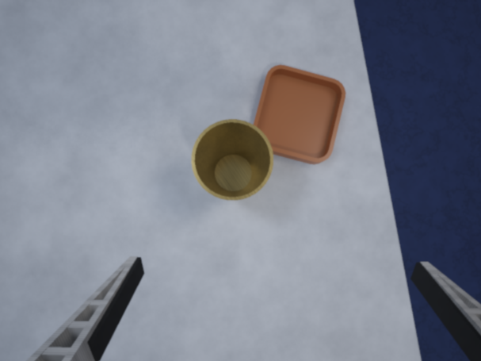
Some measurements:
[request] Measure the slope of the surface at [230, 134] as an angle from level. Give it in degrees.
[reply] approximately 83 deg
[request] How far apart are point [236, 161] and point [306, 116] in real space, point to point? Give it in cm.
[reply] approximately 10.5 cm
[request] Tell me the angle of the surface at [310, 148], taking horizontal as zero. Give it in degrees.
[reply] approximately 0 deg
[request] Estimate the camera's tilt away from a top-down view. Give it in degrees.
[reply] approximately 6 deg
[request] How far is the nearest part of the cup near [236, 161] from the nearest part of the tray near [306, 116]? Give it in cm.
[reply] approximately 1.5 cm
